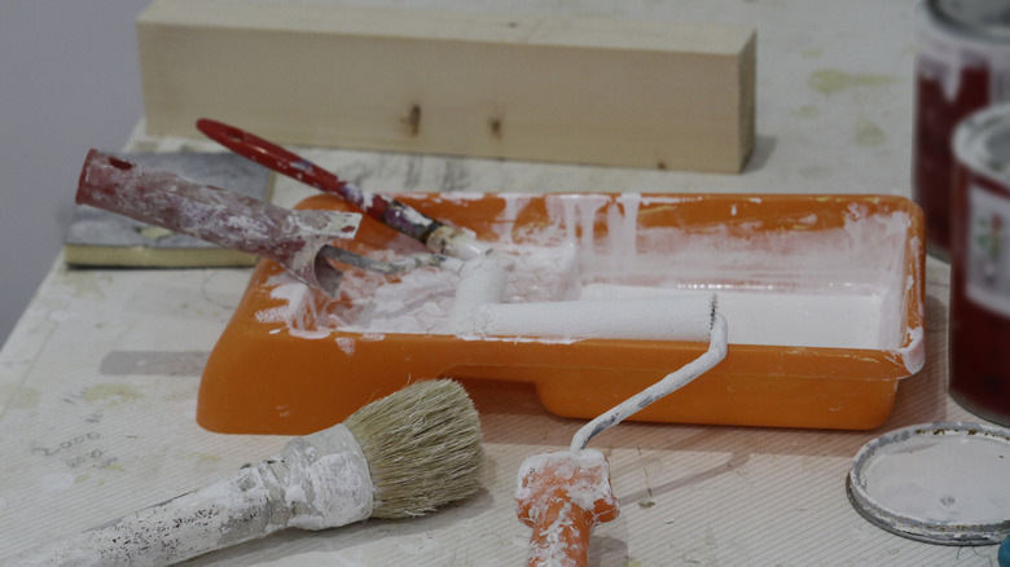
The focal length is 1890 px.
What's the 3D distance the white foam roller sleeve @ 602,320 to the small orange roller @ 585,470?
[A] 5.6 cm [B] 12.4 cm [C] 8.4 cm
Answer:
[C]
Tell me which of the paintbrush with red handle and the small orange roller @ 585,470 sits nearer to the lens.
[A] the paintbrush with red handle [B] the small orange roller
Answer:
[B]
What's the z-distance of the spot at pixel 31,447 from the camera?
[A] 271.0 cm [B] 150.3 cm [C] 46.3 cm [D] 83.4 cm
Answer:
[D]
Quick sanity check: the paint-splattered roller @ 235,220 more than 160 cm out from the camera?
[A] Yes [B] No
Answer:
[B]
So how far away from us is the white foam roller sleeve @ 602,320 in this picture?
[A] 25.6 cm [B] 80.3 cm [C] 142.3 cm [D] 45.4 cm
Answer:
[B]
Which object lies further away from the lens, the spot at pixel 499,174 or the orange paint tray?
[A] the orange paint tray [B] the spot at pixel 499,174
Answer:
[B]
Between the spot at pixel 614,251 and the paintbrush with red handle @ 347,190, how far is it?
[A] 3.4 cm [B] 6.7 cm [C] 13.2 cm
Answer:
[C]
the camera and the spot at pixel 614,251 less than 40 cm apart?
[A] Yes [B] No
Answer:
[B]
